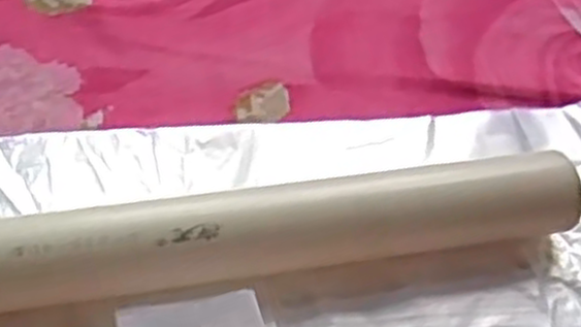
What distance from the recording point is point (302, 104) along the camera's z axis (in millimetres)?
427

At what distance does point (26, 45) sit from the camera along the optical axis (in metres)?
0.42

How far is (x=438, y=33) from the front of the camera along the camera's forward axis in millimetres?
468

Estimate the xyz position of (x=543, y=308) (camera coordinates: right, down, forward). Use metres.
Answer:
(0.113, 0.065, 0.366)

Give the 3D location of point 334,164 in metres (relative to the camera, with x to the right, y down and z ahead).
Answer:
(0.021, 0.000, 0.394)

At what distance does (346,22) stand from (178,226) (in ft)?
0.65

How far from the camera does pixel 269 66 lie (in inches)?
17.29

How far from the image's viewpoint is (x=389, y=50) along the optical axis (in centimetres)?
45.8

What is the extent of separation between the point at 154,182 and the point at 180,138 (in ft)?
0.09

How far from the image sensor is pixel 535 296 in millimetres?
369

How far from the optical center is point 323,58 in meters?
0.45

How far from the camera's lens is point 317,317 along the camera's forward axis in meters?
0.35

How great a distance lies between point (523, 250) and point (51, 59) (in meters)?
0.26

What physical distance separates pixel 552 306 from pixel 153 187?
0.626 ft

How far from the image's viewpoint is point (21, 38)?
424 millimetres

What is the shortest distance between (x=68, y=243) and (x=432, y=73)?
9.22 inches

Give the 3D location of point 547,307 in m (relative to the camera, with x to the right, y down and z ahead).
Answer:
(0.115, 0.065, 0.367)
